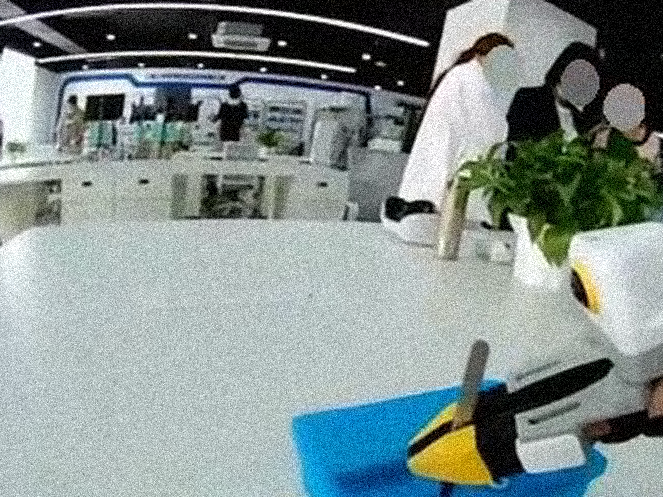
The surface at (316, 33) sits 492.1 centimeters from the camera.
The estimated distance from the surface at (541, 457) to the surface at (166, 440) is 26.9 centimeters.
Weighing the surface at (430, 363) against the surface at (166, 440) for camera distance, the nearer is the surface at (166, 440).
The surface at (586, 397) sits 16.8 centimeters from the camera.
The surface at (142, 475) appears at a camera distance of 25.6 centimeters.
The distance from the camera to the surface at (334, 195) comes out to 273.5 centimeters.
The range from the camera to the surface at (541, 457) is 16.5 centimeters.
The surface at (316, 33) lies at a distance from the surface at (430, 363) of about 528.0 centimeters.
